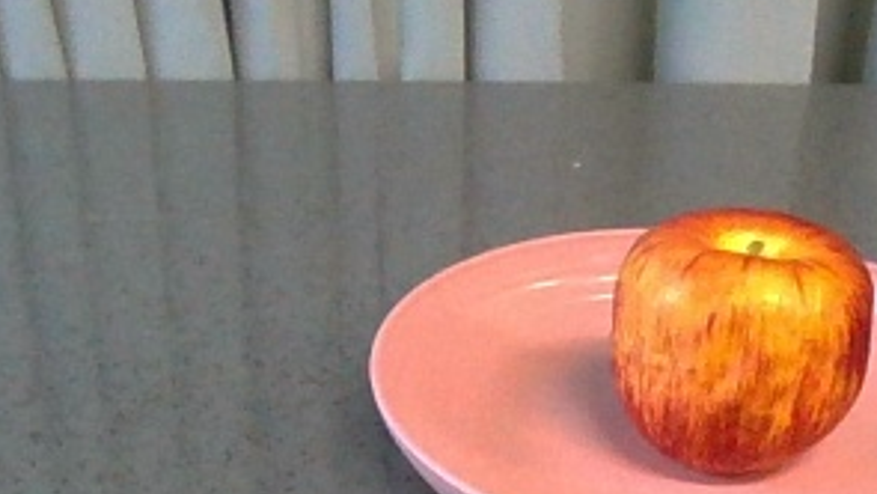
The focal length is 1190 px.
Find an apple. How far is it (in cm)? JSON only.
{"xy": [744, 305], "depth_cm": 29.1}
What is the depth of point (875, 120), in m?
0.655
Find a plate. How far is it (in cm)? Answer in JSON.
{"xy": [492, 385], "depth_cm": 36.9}
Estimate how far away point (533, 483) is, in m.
0.328
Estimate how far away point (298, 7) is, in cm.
68.5
